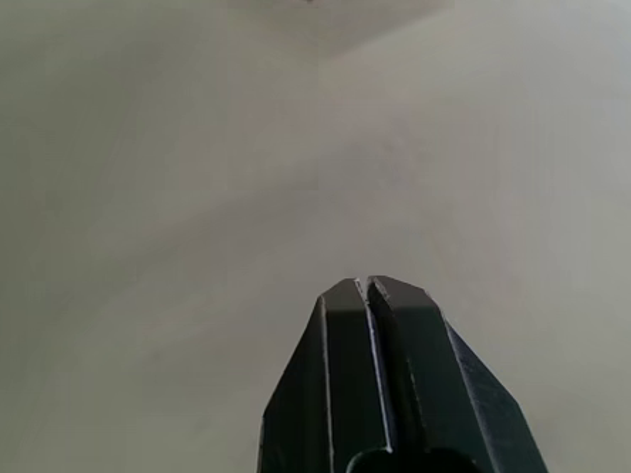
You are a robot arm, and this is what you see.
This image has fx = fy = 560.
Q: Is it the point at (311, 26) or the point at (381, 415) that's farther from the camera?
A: point at (311, 26)
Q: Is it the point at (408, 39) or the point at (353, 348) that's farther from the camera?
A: point at (408, 39)
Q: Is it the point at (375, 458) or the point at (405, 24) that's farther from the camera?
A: point at (405, 24)
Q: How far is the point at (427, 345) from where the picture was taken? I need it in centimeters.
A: 7.0
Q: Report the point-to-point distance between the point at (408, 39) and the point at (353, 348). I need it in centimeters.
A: 18.5
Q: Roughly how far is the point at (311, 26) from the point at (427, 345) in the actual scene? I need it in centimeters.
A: 19.0
